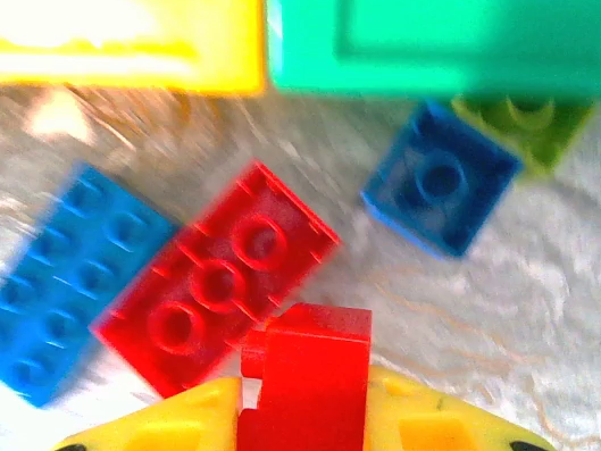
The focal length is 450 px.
Which horizontal direction in the camera image points from the long blue brick seen at (64, 281) toward the lime green brick seen at (524, 127): left or right?
Right

Suppose a pointer is wrongly resting on the long blue brick seen at (64, 281) instead of the small dark blue brick seen at (440, 180). To fix it, should it slide left or right in the picture?
Right

If the small dark blue brick seen at (440, 180) is going to bump into the red brick seen at (217, 273) by moving sideways, it has to move which way in the picture, left or right?
Left

Sliding the lime green brick seen at (524, 127) away from the red brick seen at (217, 273)? Push it right or left, as the camera sees it?
Right

